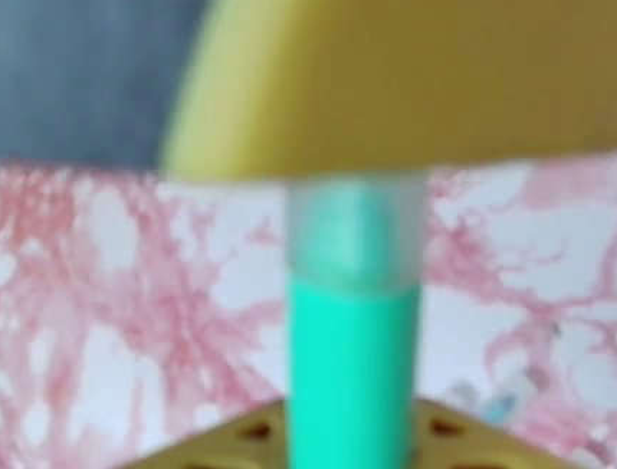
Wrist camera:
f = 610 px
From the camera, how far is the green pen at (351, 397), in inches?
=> It's roughly 2.2 in from the lens.
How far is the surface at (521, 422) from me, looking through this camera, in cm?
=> The surface at (521, 422) sits about 24.3 cm away.
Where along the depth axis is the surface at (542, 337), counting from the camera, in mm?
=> 258 mm, roughly.
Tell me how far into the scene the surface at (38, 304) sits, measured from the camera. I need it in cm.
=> The surface at (38, 304) sits about 41.2 cm away.
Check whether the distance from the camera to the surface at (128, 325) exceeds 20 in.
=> no
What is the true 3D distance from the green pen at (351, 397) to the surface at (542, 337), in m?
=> About 0.228 m, straight-line.
